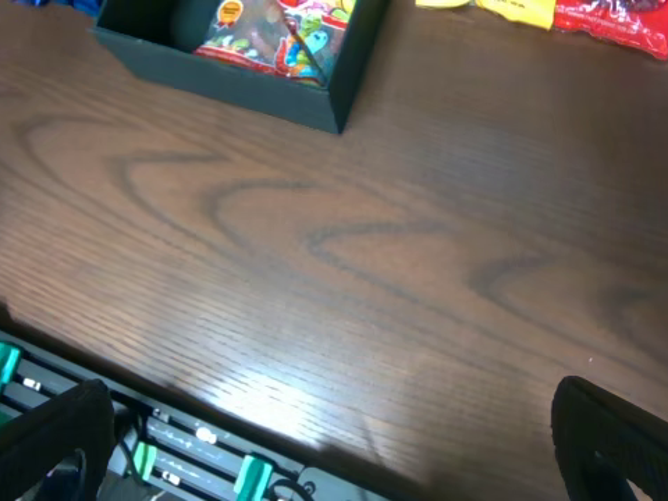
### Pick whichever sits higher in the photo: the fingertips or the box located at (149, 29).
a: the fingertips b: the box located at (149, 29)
b

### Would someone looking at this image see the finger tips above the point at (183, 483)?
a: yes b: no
a

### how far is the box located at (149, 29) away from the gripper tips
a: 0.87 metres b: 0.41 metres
b

